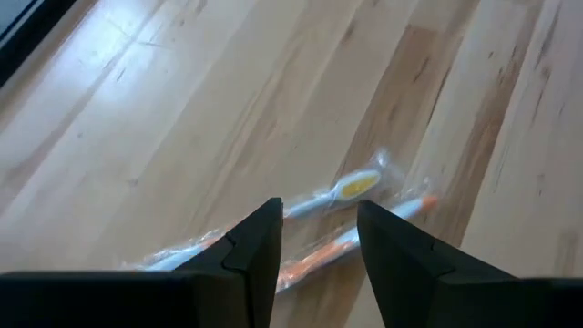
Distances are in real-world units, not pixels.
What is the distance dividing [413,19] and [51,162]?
32.0 centimetres

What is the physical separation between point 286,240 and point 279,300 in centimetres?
3.7

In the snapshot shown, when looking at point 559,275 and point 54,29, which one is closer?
point 559,275

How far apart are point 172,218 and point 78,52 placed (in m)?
0.198

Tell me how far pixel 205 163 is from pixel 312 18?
0.155m

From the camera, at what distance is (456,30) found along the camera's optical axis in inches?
9.18

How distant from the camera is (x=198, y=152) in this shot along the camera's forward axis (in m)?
0.226

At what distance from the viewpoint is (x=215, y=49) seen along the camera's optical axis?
25.7cm

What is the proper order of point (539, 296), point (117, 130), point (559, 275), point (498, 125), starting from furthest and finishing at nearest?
point (117, 130)
point (498, 125)
point (559, 275)
point (539, 296)

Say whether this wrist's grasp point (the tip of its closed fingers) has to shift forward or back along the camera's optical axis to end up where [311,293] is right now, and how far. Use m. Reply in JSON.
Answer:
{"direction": "forward", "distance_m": 0.073}

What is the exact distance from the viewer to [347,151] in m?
0.211

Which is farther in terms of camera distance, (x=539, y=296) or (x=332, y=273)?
(x=332, y=273)

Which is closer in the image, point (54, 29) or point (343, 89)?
point (343, 89)

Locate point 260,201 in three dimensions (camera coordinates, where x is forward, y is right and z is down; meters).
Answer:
(0.206, -0.023, 0.025)

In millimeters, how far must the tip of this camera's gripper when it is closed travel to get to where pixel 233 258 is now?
50

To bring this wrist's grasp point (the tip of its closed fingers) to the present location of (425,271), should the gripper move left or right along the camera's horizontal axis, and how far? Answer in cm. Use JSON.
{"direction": "right", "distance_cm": 1.7}

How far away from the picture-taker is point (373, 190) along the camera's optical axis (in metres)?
0.199

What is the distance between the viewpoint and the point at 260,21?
0.858 ft

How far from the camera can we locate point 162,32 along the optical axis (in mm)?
272

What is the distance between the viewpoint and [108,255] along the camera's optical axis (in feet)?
0.679

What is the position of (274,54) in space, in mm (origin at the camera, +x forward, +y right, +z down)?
(248, -16, -94)

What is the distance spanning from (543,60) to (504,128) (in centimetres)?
6.6

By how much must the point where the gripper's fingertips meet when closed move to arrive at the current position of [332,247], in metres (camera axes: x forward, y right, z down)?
(0.077, 0.014, 0.032)

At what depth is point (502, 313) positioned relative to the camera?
0.042 meters

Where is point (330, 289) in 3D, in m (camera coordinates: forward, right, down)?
(0.182, 0.023, 0.076)

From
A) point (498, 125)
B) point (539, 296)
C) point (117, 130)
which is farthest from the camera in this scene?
point (117, 130)

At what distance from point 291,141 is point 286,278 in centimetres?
9.5
